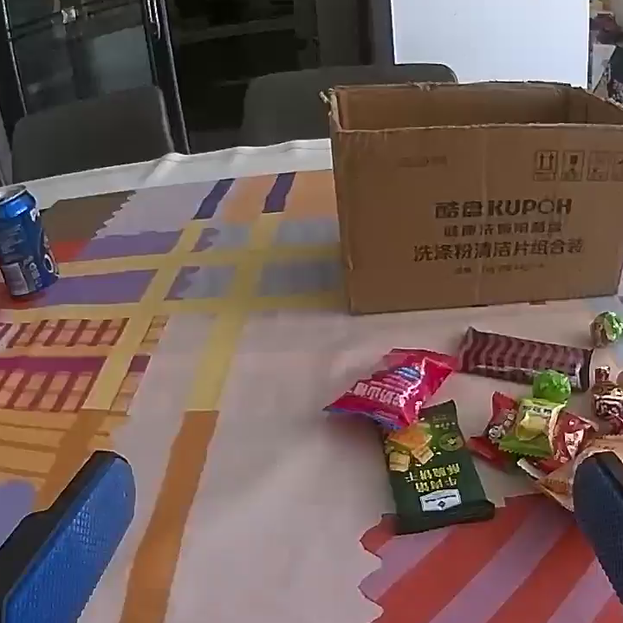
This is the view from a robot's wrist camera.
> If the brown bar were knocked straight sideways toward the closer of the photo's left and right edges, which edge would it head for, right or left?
Right
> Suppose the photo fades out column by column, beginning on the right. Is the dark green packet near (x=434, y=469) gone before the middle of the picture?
Yes
